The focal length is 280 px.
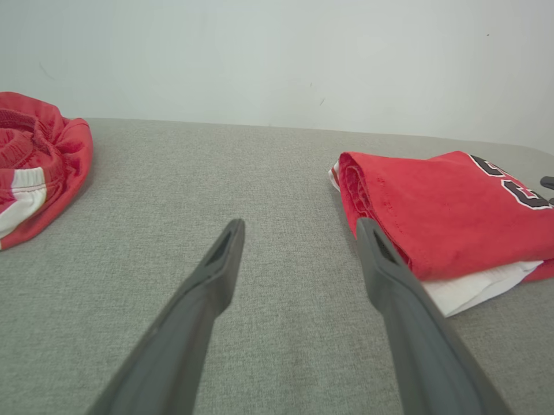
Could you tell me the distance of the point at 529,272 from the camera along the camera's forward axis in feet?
0.644

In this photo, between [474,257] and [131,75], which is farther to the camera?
[131,75]

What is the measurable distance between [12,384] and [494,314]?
276 millimetres

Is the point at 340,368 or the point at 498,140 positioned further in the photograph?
the point at 498,140

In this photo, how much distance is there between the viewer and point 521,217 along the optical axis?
209 millimetres

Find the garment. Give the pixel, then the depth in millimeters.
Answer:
(420, 207), 206 millimeters

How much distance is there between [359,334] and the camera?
0.551 feet

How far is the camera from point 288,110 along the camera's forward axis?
0.634 m

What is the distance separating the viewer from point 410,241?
178 millimetres

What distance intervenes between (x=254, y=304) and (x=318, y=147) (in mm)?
237

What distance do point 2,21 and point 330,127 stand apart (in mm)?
654

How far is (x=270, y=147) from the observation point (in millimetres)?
343

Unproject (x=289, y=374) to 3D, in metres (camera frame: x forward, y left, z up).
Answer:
(0.150, -0.007, -0.087)

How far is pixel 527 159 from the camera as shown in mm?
449

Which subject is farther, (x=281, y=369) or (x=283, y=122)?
(x=283, y=122)

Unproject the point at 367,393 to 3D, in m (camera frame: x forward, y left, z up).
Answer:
(0.145, -0.047, -0.096)

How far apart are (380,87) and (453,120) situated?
23.1 centimetres

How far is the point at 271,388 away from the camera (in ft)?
0.477
